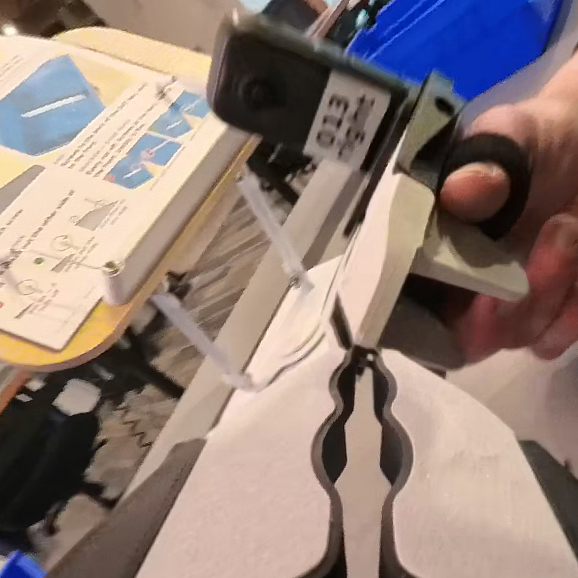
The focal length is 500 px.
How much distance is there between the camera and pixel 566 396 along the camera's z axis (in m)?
0.23

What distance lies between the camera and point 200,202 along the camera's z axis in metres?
0.42

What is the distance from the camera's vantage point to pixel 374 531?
0.26 m

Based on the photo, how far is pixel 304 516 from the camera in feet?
0.24

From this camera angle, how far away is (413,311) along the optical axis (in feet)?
0.65

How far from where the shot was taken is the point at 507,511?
69 millimetres

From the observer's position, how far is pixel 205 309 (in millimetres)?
4143

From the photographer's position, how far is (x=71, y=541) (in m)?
2.94

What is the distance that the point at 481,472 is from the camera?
7.7 centimetres
